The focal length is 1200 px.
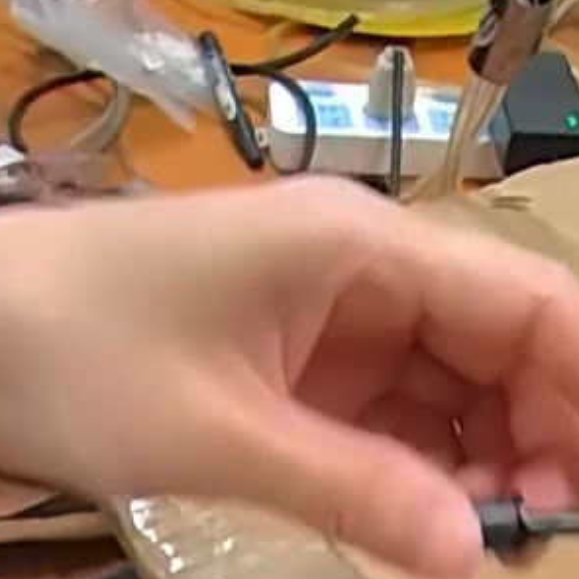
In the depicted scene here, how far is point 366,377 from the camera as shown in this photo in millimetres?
219

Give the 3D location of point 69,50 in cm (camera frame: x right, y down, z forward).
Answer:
(-15.0, -16.5, 84.4)

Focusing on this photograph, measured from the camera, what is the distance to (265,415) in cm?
19.6

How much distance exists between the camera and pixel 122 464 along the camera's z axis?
19.9 centimetres

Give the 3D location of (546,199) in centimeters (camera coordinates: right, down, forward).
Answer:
(9.6, -3.4, 44.4)

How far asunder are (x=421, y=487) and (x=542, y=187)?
0.28m

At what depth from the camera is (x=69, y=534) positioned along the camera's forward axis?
0.48m

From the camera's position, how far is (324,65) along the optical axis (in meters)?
0.78

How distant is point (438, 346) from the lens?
225mm

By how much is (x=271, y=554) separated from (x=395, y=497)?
0.361 feet

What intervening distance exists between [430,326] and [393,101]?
0.50 m

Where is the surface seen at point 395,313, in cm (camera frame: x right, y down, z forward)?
(1.8, 0.4, 20.5)

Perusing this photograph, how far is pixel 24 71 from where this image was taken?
2.802ft

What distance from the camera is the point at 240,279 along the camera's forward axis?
0.20 metres

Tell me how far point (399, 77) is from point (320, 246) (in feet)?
1.73

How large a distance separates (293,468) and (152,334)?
0.103ft

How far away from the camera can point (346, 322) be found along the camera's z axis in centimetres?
20.6
